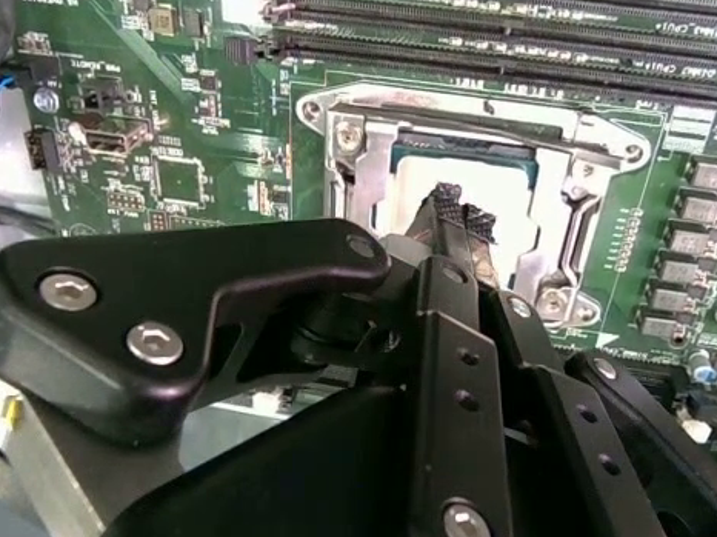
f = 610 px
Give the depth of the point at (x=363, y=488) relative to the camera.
7.1 cm
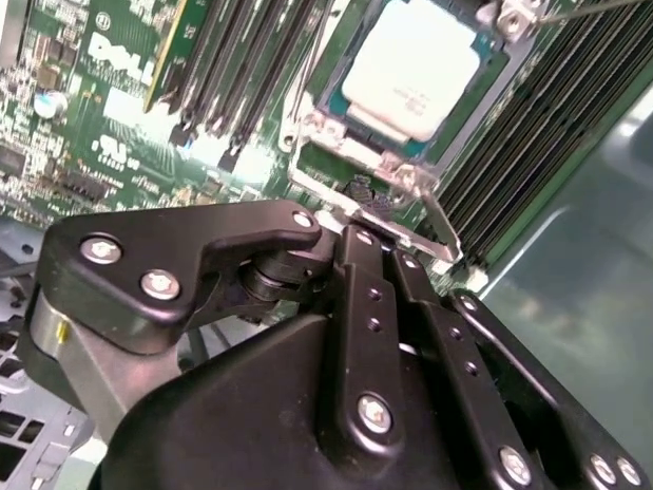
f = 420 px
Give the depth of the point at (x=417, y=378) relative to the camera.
8.6 cm
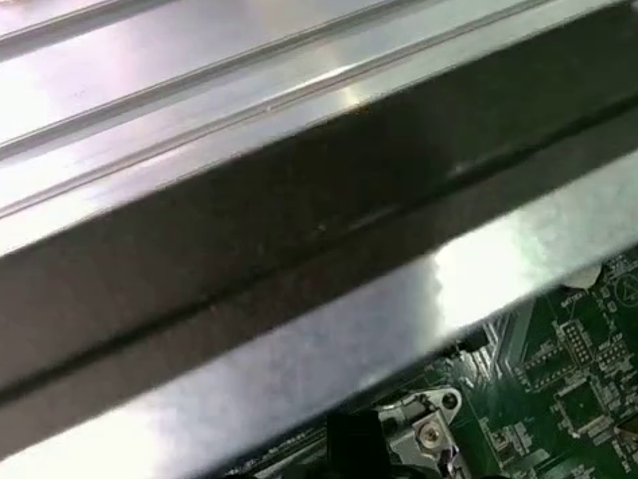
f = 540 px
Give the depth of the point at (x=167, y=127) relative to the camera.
20.9 cm
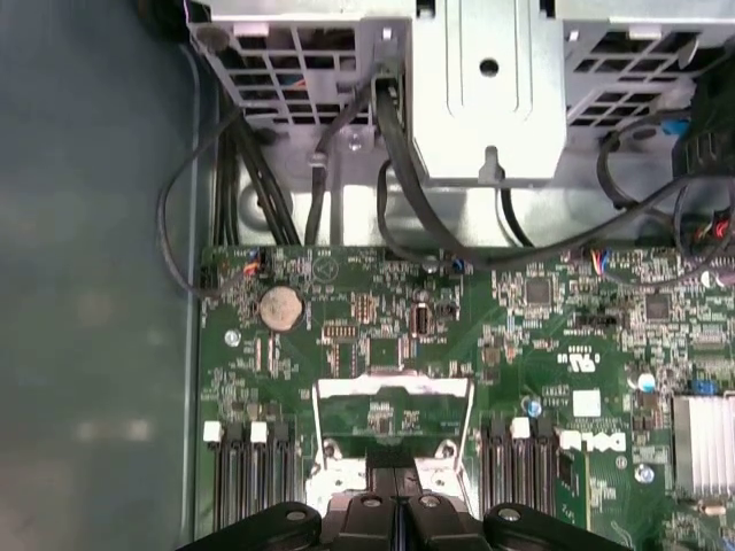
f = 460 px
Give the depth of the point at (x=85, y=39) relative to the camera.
13.7 cm
